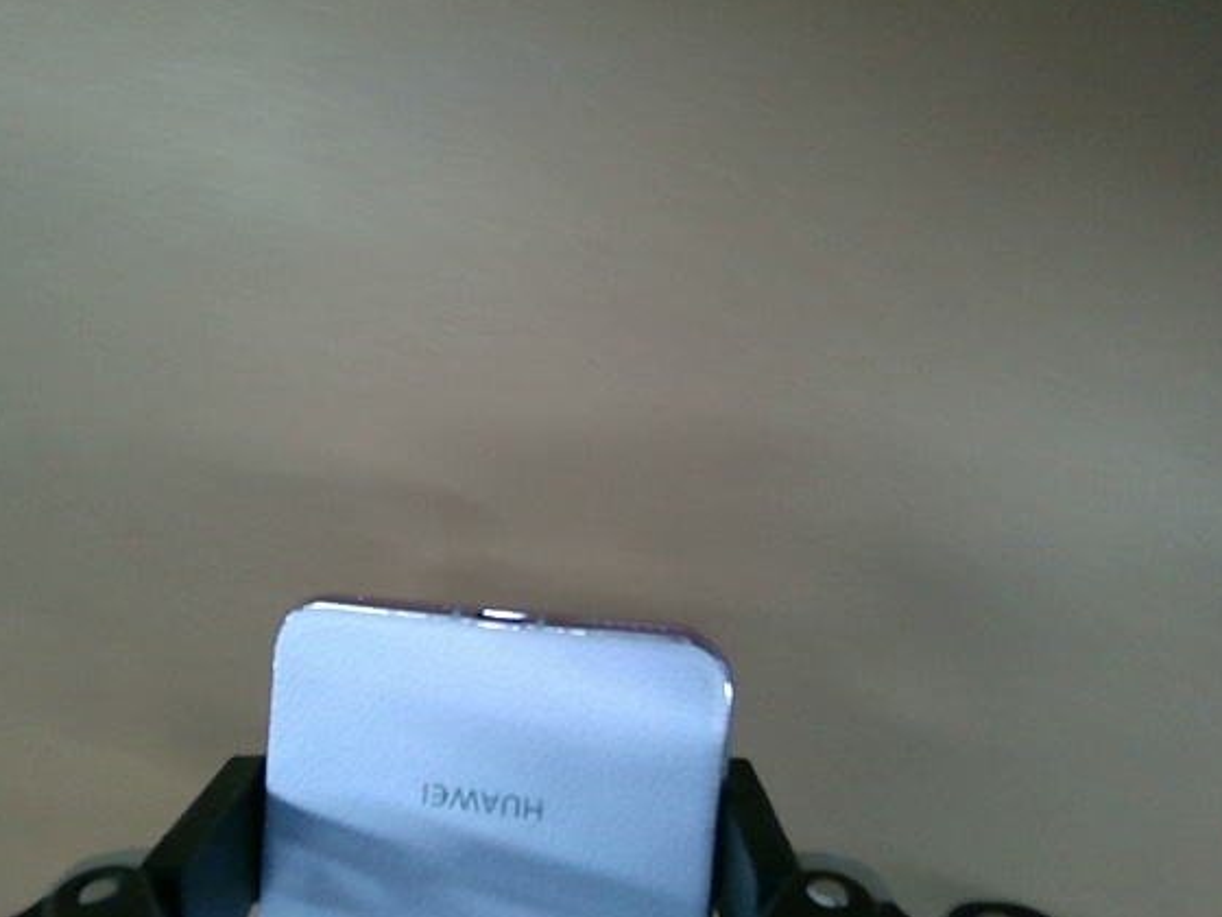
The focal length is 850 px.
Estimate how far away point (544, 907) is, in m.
0.133
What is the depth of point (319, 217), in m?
0.212
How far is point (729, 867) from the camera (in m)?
0.128
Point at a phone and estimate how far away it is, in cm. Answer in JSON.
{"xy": [496, 778], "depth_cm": 13.3}
